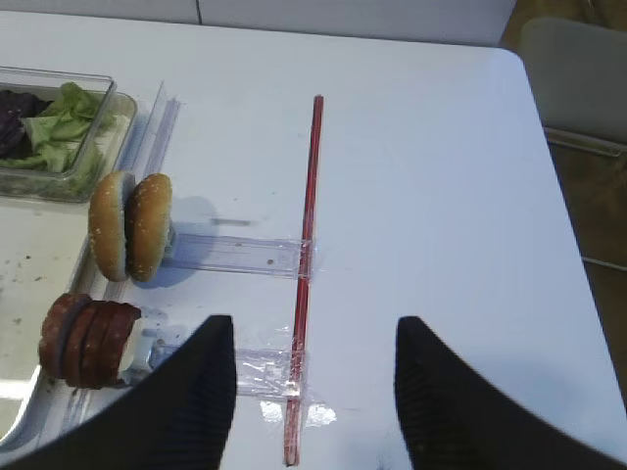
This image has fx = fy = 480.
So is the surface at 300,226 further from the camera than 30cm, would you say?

Yes

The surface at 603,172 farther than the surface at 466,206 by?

109.8cm

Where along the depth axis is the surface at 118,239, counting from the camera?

35.6cm

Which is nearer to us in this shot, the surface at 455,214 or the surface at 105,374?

The surface at 105,374

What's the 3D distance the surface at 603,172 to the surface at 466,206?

136.3cm

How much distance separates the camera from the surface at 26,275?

42.5cm

